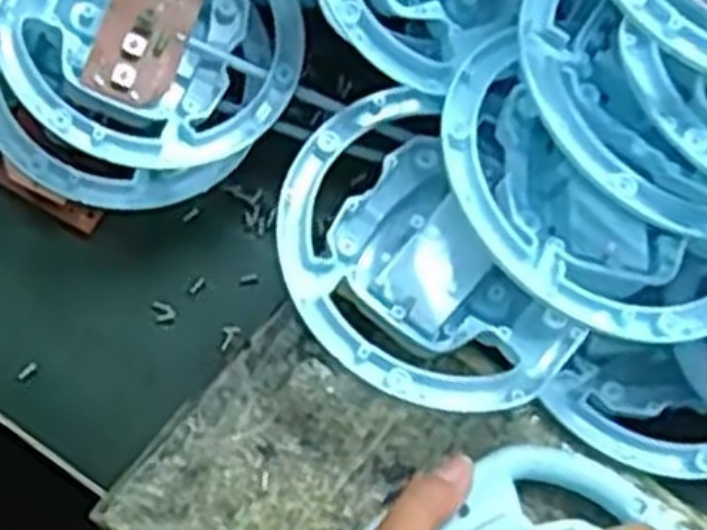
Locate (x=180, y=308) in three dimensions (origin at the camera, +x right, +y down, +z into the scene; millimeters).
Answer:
(-61, 15, 388)

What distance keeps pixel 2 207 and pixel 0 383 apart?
0.067m

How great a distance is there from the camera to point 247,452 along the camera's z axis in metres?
0.352

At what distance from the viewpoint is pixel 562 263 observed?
0.326 metres

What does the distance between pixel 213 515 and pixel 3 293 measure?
0.365 ft

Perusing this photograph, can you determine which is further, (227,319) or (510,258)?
(227,319)

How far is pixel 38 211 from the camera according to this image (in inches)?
15.64

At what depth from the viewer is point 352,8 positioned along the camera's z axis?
0.343m

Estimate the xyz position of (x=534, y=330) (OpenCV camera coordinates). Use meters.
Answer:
(0.053, 0.020, 0.355)

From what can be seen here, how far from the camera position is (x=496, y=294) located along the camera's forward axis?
0.364 meters

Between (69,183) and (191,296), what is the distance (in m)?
0.059

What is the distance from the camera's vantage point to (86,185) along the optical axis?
0.370 meters

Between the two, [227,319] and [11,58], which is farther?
[227,319]

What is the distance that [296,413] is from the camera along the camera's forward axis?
1.177 feet

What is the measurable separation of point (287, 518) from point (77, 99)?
155 mm

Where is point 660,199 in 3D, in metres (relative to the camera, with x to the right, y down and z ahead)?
(0.082, -0.018, 0.324)

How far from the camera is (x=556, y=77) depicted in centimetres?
33.3

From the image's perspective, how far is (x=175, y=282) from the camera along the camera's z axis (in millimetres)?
391

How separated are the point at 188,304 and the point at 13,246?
6.7 cm

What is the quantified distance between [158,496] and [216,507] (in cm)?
1.8
